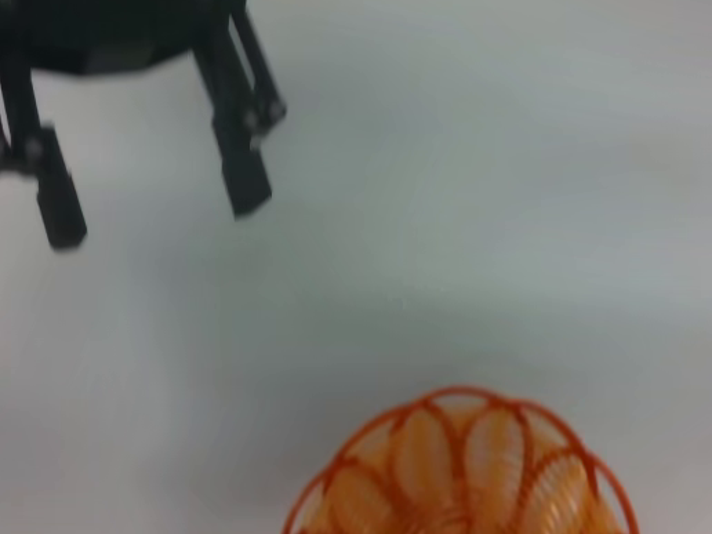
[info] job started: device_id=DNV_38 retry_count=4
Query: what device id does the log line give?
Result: DNV_38
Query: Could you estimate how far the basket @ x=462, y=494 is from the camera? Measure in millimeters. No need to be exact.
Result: About 319 millimeters.
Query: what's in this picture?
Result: a dark gripper hangs over a plain pale surface, with part of a round orange-red basket-like thing at the bottom edge.
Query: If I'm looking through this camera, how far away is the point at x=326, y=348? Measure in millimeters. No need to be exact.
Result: About 372 millimeters.
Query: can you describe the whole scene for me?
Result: it's a slightly blurry view of a smooth, pale grey-white surface that's mostly empty. two dark gripper fingers poke in at the top left, and a round orange-red openwork object with looped edges is cut off at the bottom.
